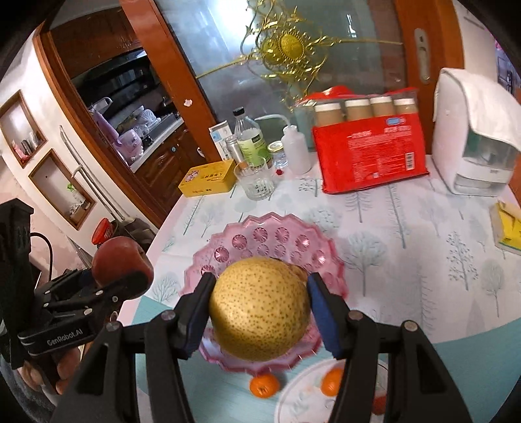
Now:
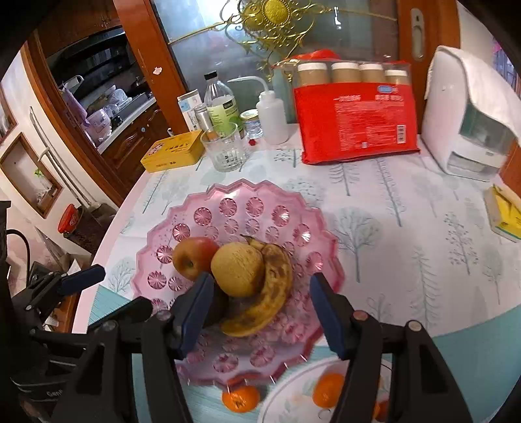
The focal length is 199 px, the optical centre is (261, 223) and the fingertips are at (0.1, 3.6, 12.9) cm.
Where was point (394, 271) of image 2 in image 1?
[396, 288]
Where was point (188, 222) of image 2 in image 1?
[226, 246]
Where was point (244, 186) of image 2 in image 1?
[273, 218]
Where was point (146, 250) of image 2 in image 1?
[192, 268]
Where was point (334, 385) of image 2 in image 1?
[337, 378]
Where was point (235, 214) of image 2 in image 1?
[266, 241]
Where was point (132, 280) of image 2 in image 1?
[178, 292]
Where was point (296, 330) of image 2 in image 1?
[310, 332]
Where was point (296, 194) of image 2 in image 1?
[314, 225]
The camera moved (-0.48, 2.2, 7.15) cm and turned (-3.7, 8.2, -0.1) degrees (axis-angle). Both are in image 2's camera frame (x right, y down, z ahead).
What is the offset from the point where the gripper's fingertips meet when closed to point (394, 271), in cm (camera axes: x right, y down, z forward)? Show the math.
Match in image 1: (396, 288)
Lens distortion: too large to triangulate
Depth by eye ≈ 23.6 cm
Right of the camera ≈ 19.4 cm
Down from the camera ≈ 7.0 cm
From the fingertips = (right, down, depth) − fingertips = (19.4, 7.0, 23.6) − (0.1, 3.6, 12.9) = (19.3, 3.4, 10.7) cm
Between the fingers? no
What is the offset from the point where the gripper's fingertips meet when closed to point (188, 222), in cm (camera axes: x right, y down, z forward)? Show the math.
Match in image 1: (226, 246)
Lens distortion: small
With the camera's turn undone = (226, 246) rotated by (3.7, -8.2, 0.1) degrees = (196, 234)
Parallax in y = 234 − 222 = 12 px
Pixels from centre = 234 − 223 = 11 px
Depth = (focal length × move down − pixels from centre × move ahead) ÷ parallax = (199 × 2.2 − 11 × 7.15) ÷ 12 = (437.8 − 78.65) ÷ 12 = 359.15 ÷ 12 = 29.9 cm
Right of the camera ≈ -11.5 cm
Down from the camera ≈ -0.3 cm
From the fingertips = (right, down, depth) − fingertips = (-11.5, -0.3, 29.9) − (0.1, 3.6, 12.9) = (-11.6, -3.9, 17.0) cm
Between the fingers? no
